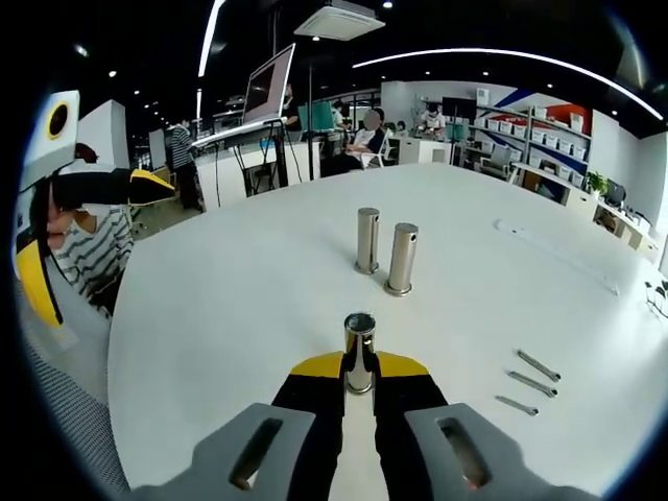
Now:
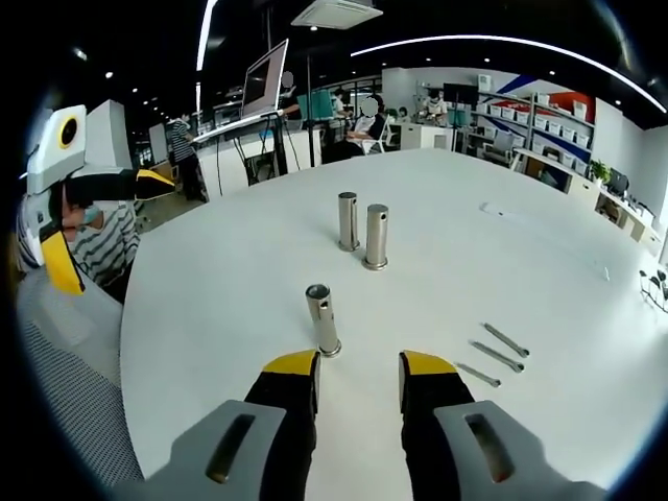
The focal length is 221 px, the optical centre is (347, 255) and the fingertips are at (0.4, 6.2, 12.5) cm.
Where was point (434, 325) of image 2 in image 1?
[469, 355]
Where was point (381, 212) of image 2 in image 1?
[411, 232]
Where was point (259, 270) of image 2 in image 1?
[265, 291]
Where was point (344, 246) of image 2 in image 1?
[361, 268]
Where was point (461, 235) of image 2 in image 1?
[481, 255]
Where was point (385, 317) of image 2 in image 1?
[417, 351]
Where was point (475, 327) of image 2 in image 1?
[508, 354]
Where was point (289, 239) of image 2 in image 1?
[298, 257]
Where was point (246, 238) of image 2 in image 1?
[249, 253]
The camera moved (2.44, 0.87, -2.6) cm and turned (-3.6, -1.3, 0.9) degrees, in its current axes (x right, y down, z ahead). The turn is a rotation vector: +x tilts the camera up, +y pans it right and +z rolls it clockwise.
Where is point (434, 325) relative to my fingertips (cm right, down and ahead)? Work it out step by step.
Match in image 1: (469, 355)
Lens distortion: too large to triangulate
Depth ≈ 16.6 cm
Right of the camera ≈ 7.2 cm
Down from the camera ≈ 5.8 cm
Offset = (right, down, depth) − fingertips = (7.2, 5.8, 16.6) − (0.4, 6.2, 12.5) = (6.8, -0.4, 4.1) cm
Between the fingers? no
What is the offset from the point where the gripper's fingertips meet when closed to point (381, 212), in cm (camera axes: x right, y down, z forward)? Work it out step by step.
Match in image 1: (411, 232)
Lens distortion: small
Corrected for the turn = (411, 232) rotated by (3.6, 1.3, -0.9) degrees = (417, 217)
Shift in x = 417 − 381 = 36 px
Pixels from centre = 417 − 347 = 70 px
Depth = (focal length × move right − pixels from centre × move ahead) / shift = (221 × 2.44 − 70 × (-2.6)) / 36 = (539.24 − (-182)) / 36 = 721.24 / 36 = 20.0 cm
Right of the camera = (x − centre x) × depth / focal length = (381 − 347) × 20.0 / 221 = 3.1 cm
Down from the camera = (y − centre y) × depth / focal length = (212 − 255) × 20.0 / 221 = -3.9 cm
Offset = (right, down, depth) − fingertips = (3.1, -3.9, 20.0) − (0.4, 6.2, 12.5) = (2.7, -10.1, 7.5) cm
Between the fingers? no
